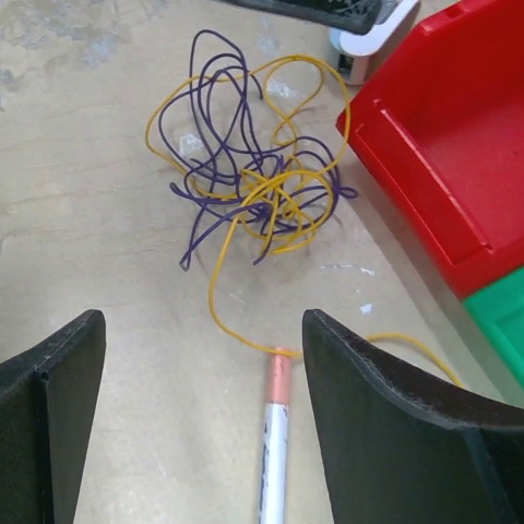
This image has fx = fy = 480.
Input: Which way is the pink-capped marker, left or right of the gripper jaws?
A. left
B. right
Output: B
